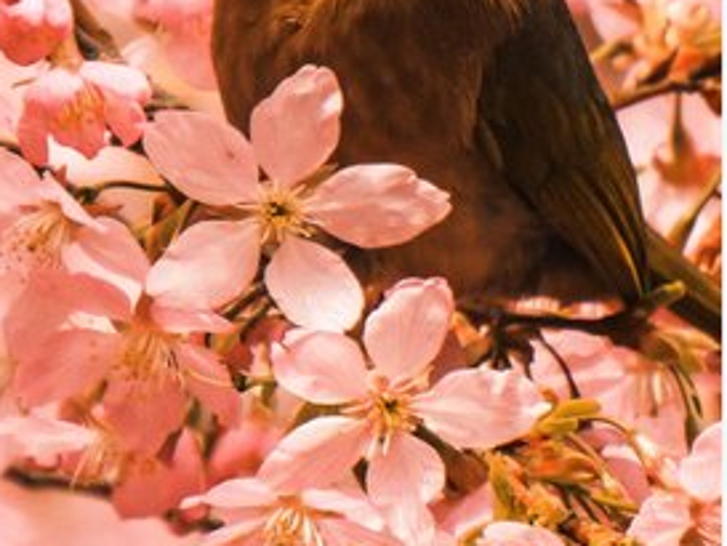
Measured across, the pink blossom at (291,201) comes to 0.038 m.
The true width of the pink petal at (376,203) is 0.012 m.
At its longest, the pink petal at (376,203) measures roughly 0.021 m.
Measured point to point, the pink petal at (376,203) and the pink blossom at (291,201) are 0.013 m apart.
